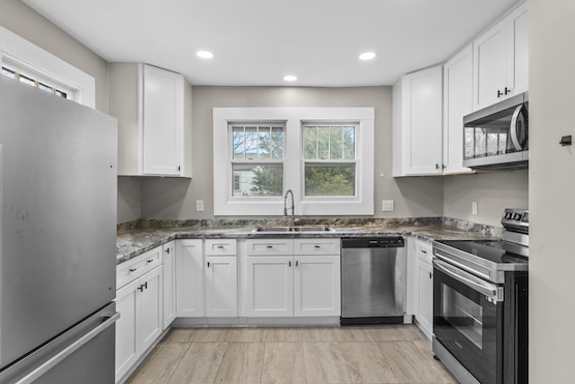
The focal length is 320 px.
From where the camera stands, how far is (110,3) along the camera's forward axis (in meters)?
2.06

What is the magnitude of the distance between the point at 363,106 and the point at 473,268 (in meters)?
2.25

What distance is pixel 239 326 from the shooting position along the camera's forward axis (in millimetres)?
3093

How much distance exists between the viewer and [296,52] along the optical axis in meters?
2.71

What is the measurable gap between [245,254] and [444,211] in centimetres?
223

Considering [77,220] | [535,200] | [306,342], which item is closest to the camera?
[77,220]

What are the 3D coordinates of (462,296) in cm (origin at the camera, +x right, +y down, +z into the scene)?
(113, 67, 205)

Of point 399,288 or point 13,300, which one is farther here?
point 399,288

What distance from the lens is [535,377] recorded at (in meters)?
1.46

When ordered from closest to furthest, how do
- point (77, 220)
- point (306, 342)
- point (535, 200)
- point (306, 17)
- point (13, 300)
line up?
1. point (13, 300)
2. point (77, 220)
3. point (535, 200)
4. point (306, 17)
5. point (306, 342)

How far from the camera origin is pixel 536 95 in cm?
146

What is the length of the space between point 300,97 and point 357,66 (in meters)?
0.79

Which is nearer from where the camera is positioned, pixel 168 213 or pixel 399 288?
pixel 399 288

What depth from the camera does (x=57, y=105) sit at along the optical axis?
1139 millimetres

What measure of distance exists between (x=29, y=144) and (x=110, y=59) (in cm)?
231

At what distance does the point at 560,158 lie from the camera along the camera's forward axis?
52.0 inches

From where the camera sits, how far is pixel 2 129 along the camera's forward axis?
926 mm

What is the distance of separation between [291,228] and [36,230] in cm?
262

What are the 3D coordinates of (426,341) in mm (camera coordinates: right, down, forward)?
(1186, 1266, 2728)

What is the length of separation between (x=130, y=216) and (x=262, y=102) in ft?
6.02

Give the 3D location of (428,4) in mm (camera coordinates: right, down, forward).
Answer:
(889, -1177, 2015)

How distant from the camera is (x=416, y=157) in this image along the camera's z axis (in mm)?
3182

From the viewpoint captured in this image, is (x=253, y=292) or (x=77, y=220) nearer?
(x=77, y=220)
